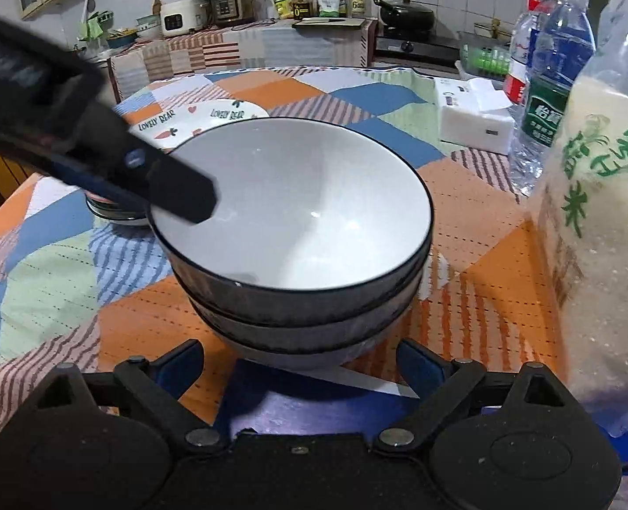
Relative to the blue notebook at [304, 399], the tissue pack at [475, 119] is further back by 6.5 in.
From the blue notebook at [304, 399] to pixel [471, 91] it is 15.8 in.
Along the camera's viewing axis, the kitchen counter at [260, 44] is 46.9 in out.
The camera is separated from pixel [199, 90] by 22.2 in.
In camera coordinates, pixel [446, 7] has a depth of 46.6 in.
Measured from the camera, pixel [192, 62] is 50.7 in away.
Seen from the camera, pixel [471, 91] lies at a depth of 13.8 in.
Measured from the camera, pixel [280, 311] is 4.2 in away.
